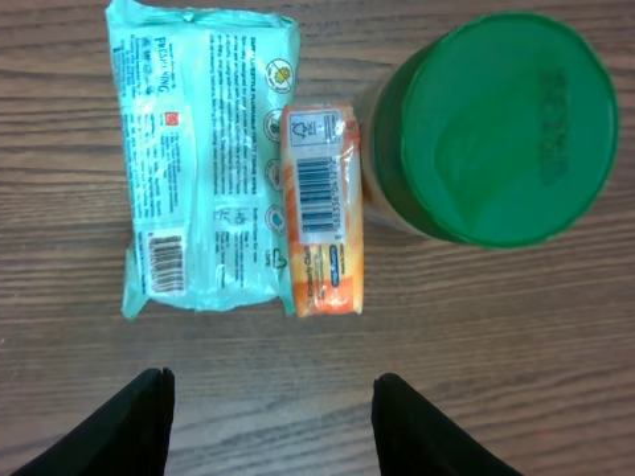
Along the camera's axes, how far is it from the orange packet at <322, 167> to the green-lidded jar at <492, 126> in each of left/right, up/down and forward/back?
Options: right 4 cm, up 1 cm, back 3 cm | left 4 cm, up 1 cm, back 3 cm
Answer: right 4 cm, up 1 cm, back 3 cm
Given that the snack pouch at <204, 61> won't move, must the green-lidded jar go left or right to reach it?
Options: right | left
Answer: left
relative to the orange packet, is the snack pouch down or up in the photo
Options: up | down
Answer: up
